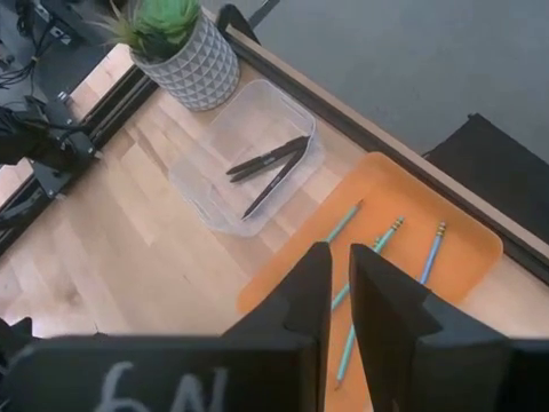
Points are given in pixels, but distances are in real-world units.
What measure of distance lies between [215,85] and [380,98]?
103.0cm

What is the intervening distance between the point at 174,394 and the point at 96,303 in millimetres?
669

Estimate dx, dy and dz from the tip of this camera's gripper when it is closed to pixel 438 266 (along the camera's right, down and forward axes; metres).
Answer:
(0.174, 0.053, 0.312)

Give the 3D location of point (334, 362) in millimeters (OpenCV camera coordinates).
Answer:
(73, 187, 438)

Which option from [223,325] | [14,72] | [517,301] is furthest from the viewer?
[14,72]

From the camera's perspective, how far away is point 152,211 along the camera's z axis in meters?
0.64

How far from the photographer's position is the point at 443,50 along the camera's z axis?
1408 millimetres

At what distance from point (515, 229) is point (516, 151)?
1.443 feet

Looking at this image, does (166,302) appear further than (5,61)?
No

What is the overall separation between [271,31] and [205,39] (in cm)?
142.6

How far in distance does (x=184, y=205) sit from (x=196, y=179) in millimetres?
47

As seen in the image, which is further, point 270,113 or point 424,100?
point 424,100

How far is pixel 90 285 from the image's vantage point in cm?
64.4

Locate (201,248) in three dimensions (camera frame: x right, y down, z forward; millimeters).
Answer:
(-108, 65, 573)

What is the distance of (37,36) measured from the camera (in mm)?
2394

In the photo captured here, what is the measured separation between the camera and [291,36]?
69.83 inches

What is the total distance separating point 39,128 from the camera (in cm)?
65.7

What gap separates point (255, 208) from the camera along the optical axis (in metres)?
0.53

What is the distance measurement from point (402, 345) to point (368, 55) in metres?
1.68

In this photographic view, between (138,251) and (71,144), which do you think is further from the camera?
(71,144)

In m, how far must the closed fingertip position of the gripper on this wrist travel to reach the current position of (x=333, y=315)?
0.37

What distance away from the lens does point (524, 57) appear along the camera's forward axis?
1261 millimetres

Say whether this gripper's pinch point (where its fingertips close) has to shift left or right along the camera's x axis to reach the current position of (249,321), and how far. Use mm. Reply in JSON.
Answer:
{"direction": "left", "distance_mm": 24}

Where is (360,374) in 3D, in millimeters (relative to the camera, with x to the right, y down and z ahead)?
(101, 196, 421)

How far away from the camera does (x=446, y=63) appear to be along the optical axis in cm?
138.6

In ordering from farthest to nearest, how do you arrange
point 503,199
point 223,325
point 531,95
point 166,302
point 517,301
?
point 531,95, point 503,199, point 166,302, point 223,325, point 517,301

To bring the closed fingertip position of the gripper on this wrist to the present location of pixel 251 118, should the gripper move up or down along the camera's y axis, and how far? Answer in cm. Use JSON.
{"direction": "up", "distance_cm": 16.1}
